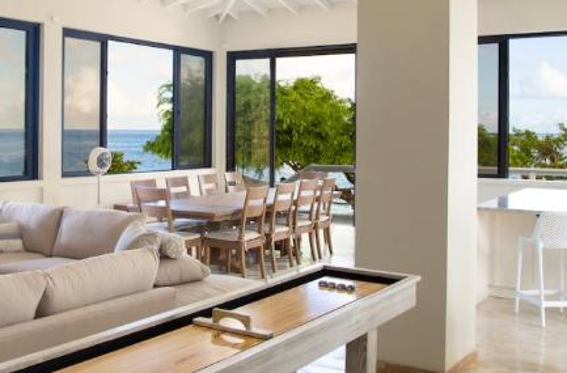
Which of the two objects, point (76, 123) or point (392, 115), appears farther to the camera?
point (76, 123)

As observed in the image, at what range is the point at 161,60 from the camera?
11.0 meters

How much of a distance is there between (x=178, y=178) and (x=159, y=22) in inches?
119

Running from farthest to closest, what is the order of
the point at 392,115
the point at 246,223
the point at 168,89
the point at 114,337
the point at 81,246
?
the point at 168,89 > the point at 246,223 > the point at 81,246 > the point at 392,115 > the point at 114,337

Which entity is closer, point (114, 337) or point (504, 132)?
point (114, 337)

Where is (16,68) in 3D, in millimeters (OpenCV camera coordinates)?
(-3273, -1448, 8644)

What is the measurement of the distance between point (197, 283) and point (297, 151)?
23.0 ft

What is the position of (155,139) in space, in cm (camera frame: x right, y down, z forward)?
(-199, -74, 1096)

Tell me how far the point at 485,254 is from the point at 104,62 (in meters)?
6.08

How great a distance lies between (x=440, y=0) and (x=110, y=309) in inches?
97.1

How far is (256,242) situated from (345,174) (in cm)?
434

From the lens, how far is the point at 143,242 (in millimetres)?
4627

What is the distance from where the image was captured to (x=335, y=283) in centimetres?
317

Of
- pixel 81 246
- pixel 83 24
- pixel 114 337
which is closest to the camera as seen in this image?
pixel 114 337

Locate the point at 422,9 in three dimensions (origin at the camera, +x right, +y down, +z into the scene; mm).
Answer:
(801, -1024, 4106)

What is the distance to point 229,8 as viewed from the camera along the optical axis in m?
11.3

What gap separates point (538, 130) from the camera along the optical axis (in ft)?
31.3

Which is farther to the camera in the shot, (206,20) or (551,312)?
(206,20)

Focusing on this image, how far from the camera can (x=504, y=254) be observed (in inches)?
239

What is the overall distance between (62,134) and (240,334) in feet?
24.1

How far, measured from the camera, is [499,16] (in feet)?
31.7

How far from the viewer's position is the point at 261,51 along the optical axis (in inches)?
459

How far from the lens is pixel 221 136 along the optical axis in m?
11.9
